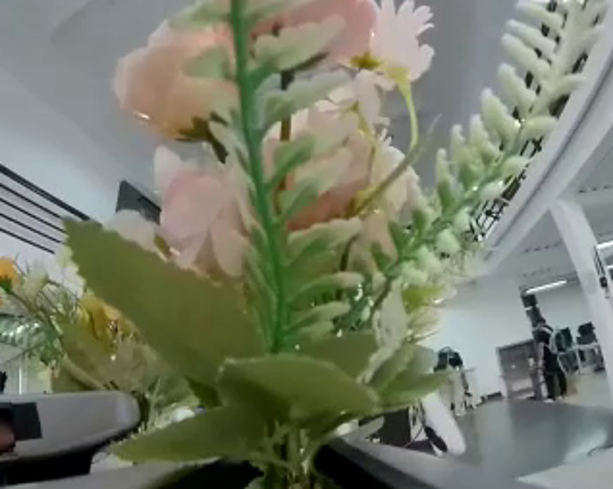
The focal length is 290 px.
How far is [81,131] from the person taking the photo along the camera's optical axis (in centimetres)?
356.3

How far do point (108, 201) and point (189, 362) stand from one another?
490.3 cm

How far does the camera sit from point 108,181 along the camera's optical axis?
4.001m

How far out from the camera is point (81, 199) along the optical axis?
3472mm

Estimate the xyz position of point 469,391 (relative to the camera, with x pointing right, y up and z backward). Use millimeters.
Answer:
(2682, -2326, -3997)

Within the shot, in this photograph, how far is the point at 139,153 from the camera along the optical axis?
442.1 centimetres

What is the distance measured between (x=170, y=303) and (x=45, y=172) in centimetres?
448.2

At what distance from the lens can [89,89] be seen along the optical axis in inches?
136.44

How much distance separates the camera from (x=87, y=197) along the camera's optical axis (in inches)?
140.84

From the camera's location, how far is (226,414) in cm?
7.5

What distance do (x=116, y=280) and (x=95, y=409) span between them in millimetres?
102

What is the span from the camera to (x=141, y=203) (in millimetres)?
4611

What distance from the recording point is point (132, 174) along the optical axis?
14.293 feet

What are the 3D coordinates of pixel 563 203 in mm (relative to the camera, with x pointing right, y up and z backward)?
(2667, 518, -2497)

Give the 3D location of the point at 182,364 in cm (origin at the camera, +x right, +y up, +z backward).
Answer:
(-3.9, -3.7, -8.1)
